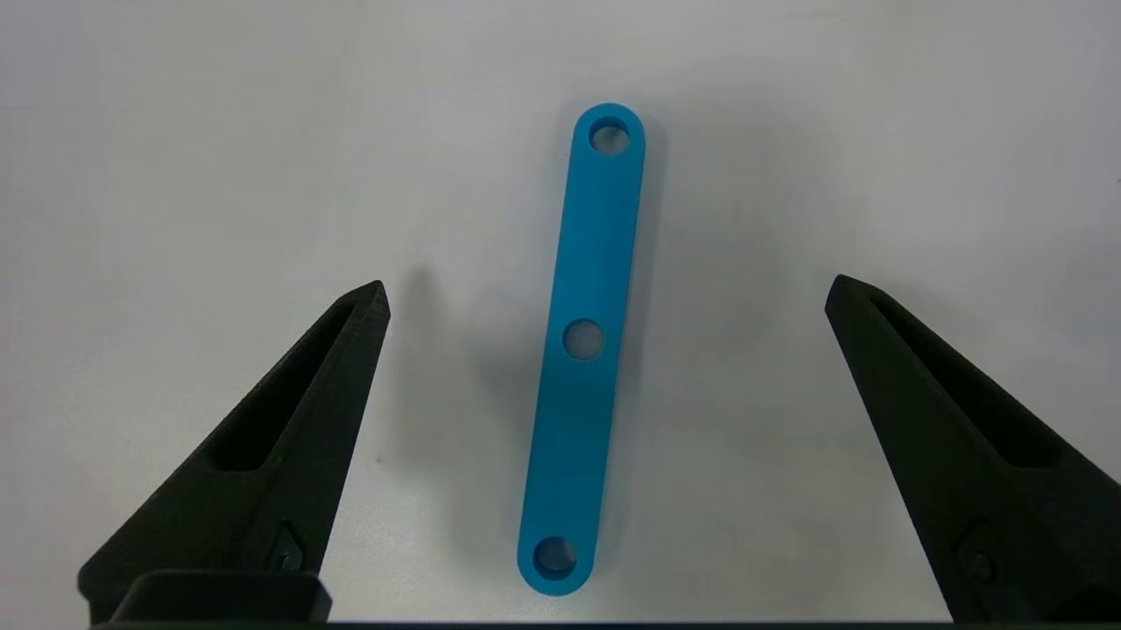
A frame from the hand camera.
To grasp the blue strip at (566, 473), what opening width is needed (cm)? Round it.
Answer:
Roughly 2 cm.
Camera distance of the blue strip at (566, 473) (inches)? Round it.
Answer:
Roughly 5 in.
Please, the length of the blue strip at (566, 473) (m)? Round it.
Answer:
Roughly 0.12 m.
